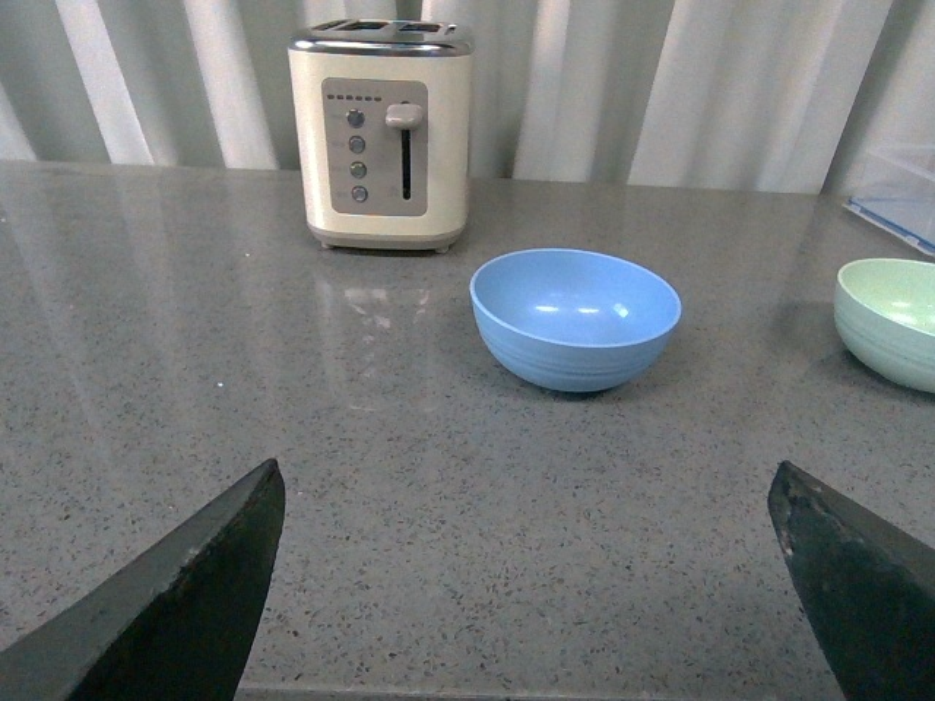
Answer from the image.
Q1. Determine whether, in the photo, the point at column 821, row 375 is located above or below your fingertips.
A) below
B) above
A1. B

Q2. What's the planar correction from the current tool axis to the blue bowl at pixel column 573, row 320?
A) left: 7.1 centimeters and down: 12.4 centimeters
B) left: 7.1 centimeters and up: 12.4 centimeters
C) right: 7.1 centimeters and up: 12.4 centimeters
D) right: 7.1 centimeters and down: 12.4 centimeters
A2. D

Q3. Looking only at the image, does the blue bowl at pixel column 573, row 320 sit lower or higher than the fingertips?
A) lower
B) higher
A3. B

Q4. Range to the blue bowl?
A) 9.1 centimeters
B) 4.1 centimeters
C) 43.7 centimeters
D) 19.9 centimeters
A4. C

